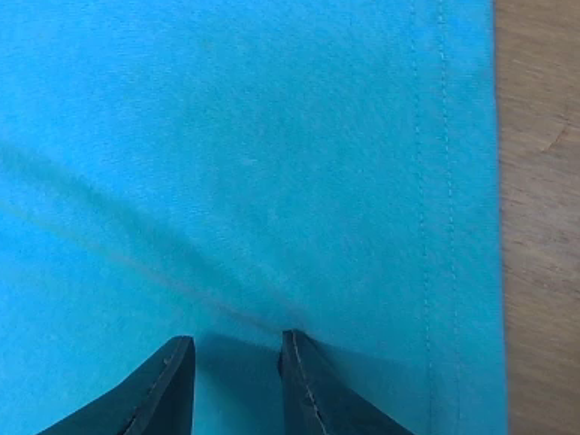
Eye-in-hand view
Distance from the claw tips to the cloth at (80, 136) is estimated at 0.068 m.
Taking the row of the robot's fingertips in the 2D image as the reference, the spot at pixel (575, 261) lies above it.
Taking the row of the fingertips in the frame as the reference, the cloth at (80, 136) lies above it.
